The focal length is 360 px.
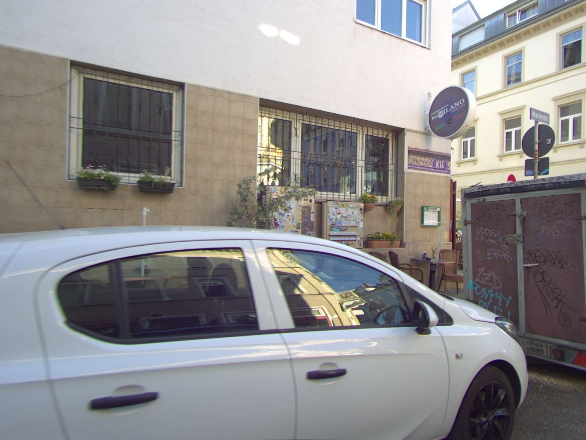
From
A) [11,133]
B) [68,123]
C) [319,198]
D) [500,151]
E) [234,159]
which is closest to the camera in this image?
[11,133]

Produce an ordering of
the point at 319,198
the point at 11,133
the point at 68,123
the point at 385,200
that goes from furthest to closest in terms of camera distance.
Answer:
the point at 385,200, the point at 319,198, the point at 68,123, the point at 11,133

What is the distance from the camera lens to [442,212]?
8072 millimetres

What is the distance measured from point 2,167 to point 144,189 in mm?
1556

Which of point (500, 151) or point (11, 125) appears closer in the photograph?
point (11, 125)

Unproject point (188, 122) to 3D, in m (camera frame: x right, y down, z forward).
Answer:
(-1.55, -1.39, 5.42)

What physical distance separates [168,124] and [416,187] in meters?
5.07

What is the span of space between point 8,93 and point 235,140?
283cm

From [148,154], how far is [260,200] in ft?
23.3

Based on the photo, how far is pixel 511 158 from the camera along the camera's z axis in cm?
2044

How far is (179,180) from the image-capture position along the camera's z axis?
5.42 m

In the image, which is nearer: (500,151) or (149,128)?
(149,128)

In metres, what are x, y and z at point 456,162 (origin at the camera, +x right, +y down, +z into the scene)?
(10.79, -3.65, 23.55)

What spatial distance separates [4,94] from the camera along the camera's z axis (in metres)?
4.36

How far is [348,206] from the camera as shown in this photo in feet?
22.2

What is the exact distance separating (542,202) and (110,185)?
5.01 metres

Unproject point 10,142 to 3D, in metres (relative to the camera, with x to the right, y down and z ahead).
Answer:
(-3.36, -0.89, 4.39)

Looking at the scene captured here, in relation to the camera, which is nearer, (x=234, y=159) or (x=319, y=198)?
(x=234, y=159)

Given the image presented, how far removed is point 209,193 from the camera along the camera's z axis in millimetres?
5535

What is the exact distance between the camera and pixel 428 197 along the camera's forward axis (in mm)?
7845

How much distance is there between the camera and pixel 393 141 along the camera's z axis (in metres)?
7.72

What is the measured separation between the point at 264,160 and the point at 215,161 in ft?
25.7

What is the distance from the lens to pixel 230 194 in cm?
565
